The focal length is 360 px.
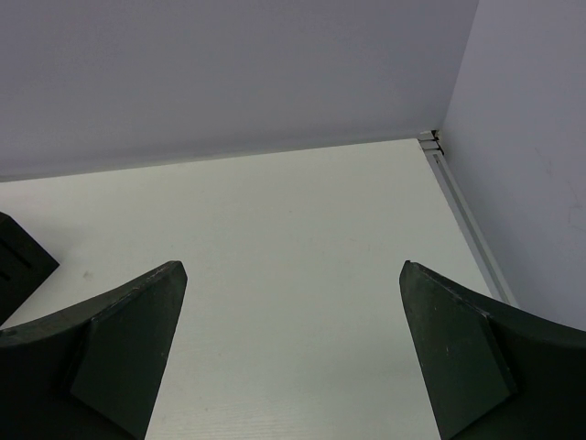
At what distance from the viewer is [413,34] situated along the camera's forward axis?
60.4 cm

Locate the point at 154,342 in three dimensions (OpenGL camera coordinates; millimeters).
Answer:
(-45, -41, -118)

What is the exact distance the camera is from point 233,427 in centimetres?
42.3

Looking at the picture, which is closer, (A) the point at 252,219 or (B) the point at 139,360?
(B) the point at 139,360

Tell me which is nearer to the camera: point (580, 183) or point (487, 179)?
point (580, 183)

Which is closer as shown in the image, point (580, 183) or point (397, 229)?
point (580, 183)

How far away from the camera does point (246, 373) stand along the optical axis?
0.462m

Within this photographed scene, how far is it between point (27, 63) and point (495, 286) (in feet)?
2.722

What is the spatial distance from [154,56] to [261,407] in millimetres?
567

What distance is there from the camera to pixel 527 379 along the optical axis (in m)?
0.066

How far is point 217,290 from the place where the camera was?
1.787 feet

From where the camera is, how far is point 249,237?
0.604 meters

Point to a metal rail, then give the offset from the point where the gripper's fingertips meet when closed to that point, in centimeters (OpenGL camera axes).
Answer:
(458, 196), offset (29.7, 5.9, -48.4)

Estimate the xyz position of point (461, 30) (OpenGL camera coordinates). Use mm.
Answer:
(291, 317, -603)

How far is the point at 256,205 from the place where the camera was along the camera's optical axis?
25.50 inches

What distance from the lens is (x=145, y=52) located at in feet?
1.969

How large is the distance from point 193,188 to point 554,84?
577mm

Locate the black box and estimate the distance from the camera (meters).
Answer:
(18, 261), 0.532 meters
